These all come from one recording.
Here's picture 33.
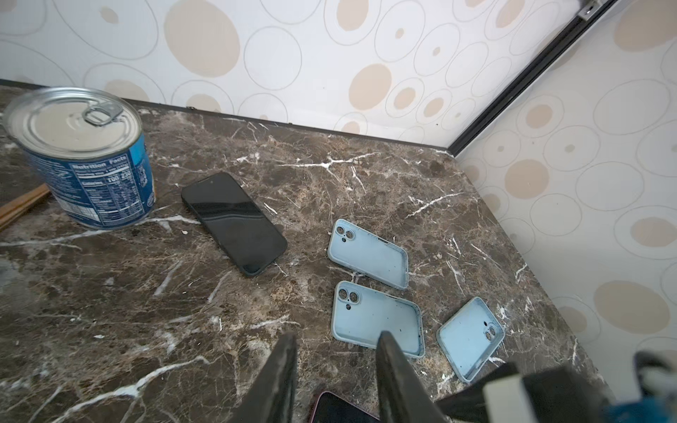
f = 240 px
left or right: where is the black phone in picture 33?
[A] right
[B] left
B
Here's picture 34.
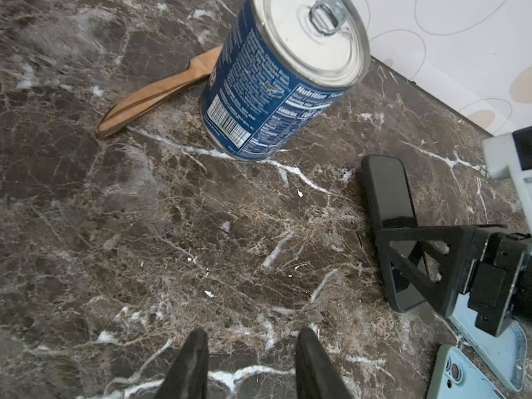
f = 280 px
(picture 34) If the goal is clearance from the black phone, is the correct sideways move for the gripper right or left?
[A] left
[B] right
A
